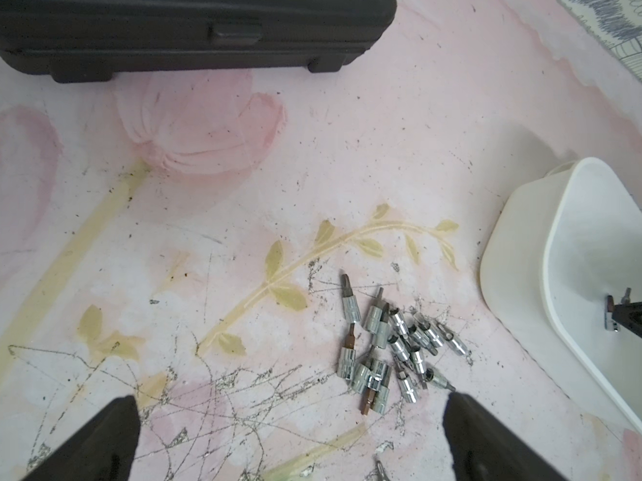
(1) How much reach is still needed along the approach axis to get level with the white storage box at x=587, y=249 in inches? Answer in a sentence.
Solution: Along where the gripper points, the separation between its tips and the white storage box is 10in.
(2) How far sideways must you move the gripper to be aligned with the white storage box in inches? Answer in a sentence.
Solution: Seen from the wrist camera, the white storage box is offset from the fingertips by 13in to the right.
(3) Which ways, and how much each, should the gripper shift so its fingertips land on the closed black tool case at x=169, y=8 in inches? Answer in a sentence.
Solution: Relative to the gripper's fingertips, the closed black tool case is positioned 2in to the left, 4in up and 5in forward.
